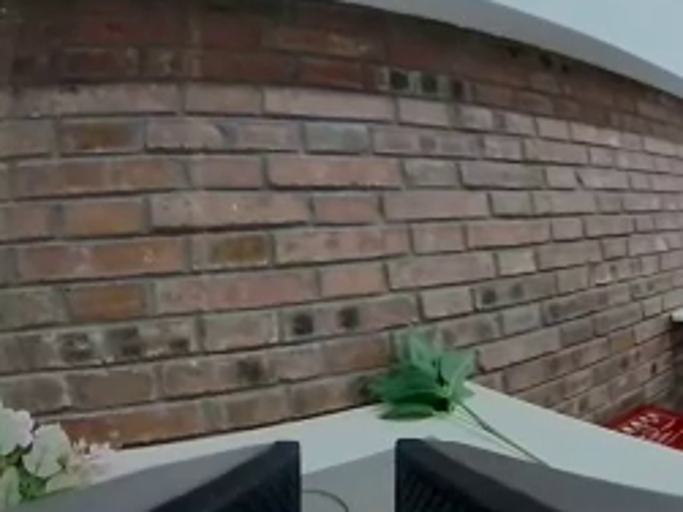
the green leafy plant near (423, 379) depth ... 58 cm
